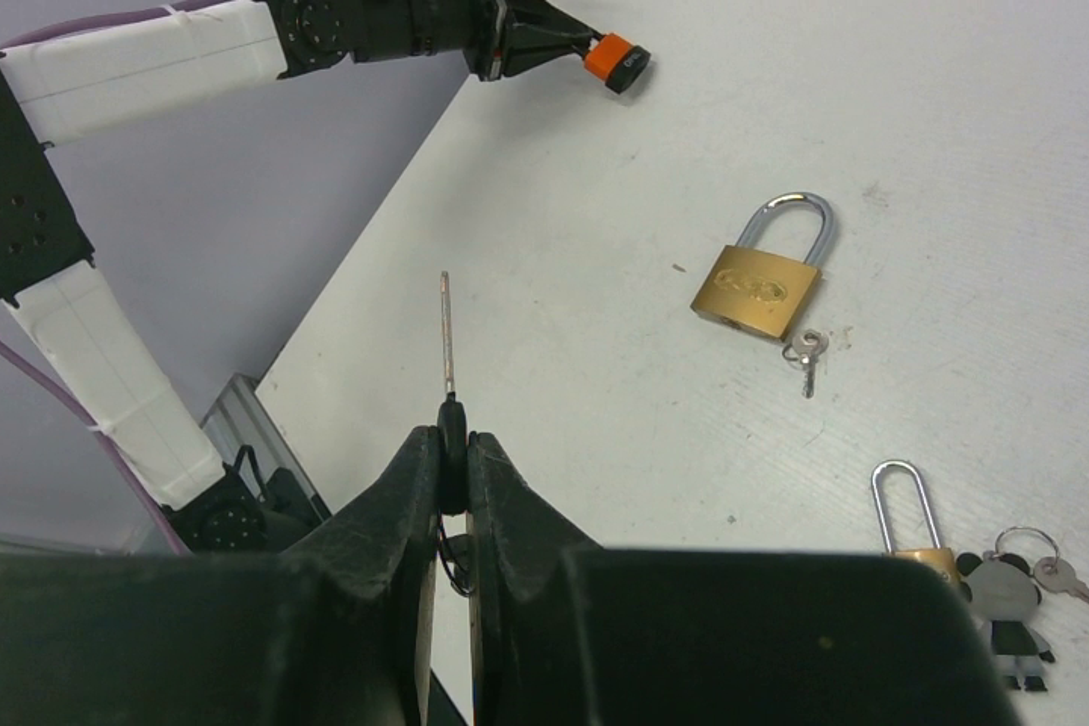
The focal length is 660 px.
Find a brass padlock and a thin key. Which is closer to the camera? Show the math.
Brass padlock: at (757, 288), depth ≈ 41.9 cm
Thin key: at (1056, 573), depth ≈ 29.3 cm
Depths: 29.3 < 41.9
Answer: thin key
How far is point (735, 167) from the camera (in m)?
0.48
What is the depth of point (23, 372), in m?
0.68
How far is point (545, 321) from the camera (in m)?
0.54
